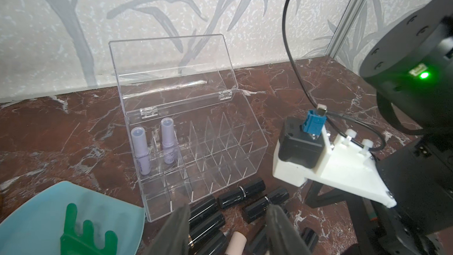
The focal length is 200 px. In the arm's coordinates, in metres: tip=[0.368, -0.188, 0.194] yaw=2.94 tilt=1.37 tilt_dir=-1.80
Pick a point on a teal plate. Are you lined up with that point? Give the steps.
Teal plate: at (18, 253)
Spot straight below the gripper: below the picture
Offset right in the picture ≈ -0.196 m
Offset up in the picture ≈ 0.028 m
Picture right, in the arm's axes = (cos(yaw), sin(yaw)) = (cos(2.94), sin(2.94)) = (-0.980, 0.200)
Picture up, in the arm's axes = (-sin(yaw), cos(yaw)) = (-0.200, -0.980)
Move = offset right × picture right + offset up × picture up = -0.196 × (-0.980, 0.200) + 0.028 × (-0.200, -0.980) = (0.186, -0.067) m
Goal = tip + move = (0.368, -0.188) + (0.186, -0.067) = (0.554, -0.255) m
Distance to move = √(0.186² + (-0.067)²) = 0.198 m
Lined up (within 0.02 m)? 0.198 ≥ 0.02, so no
